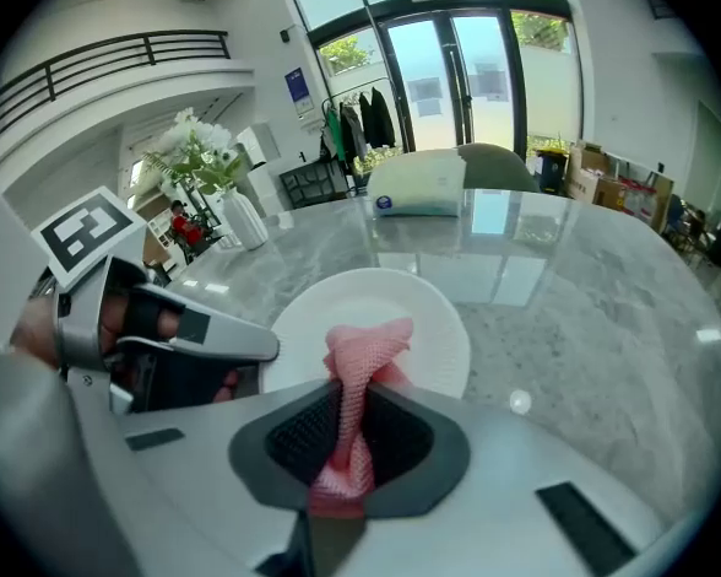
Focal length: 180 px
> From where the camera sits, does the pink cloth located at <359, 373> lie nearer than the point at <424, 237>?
yep
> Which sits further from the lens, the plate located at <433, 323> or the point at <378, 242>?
the point at <378, 242>
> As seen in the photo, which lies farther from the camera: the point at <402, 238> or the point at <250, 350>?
the point at <402, 238>
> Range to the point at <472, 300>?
approximately 5.5 inches
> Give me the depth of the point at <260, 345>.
approximately 4.8 inches
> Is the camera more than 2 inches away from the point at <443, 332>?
yep
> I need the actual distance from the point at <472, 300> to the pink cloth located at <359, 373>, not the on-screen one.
approximately 4.4 inches
